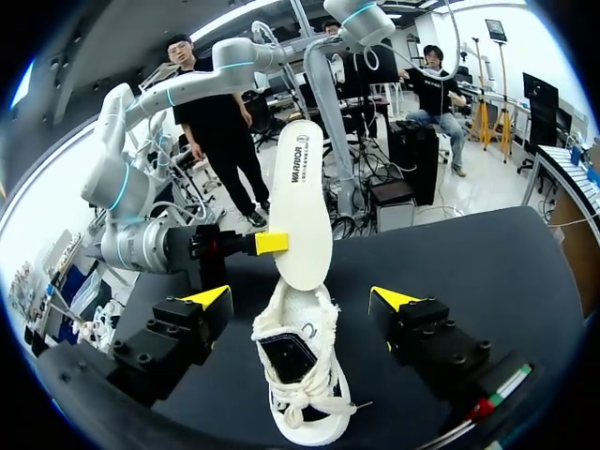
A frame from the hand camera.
depth from camera for the insole at (304, 201)
248 mm
What distance separates pixel (344, 172) from the camera?
1126 mm
Give me the depth of pixel (307, 241).
245 mm
From where this photo was taken, how far away is pixel (253, 337)?
162 mm
Does pixel (172, 94) appear closer to the camera than pixel (175, 302) in this picture?
nope
Checking: how far is pixel (383, 226) from my camera right now?
1128 mm
Could you check if pixel (285, 360) is closer to the camera than 300 mm?
yep
